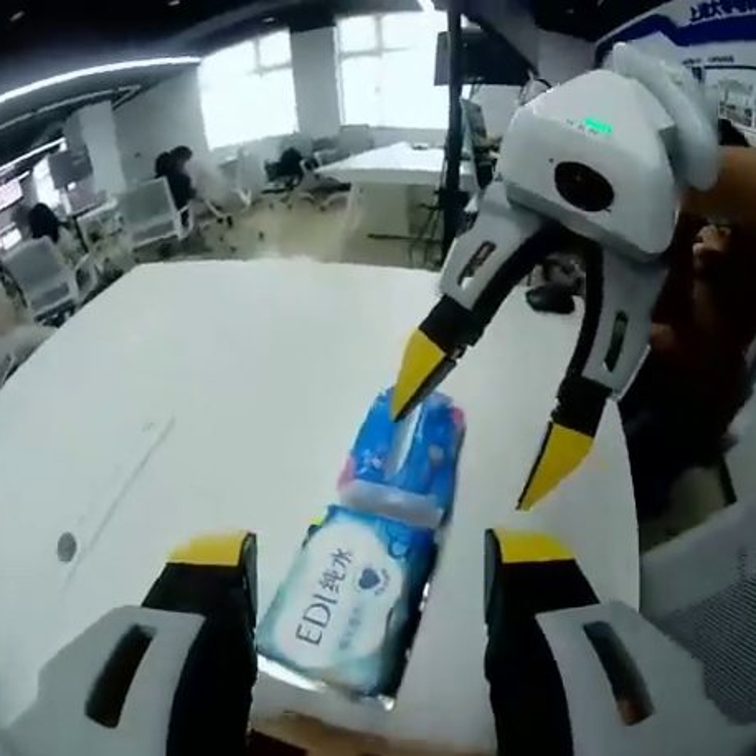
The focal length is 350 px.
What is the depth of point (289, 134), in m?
3.710
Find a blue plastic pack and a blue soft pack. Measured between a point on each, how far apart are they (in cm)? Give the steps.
Blue plastic pack: pixel (416, 494), depth ≈ 26.9 cm
Blue soft pack: pixel (339, 626), depth ≈ 18.5 cm
Offset across the image ≈ 8.9 cm
Depth offset = 26.9 - 18.5 = 8.4 cm
Straight-line distance = √(offset across the image² + depth offset²) = √(8.9² + 8.4²) = 12.2 cm
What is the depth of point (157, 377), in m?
0.476
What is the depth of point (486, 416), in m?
0.393
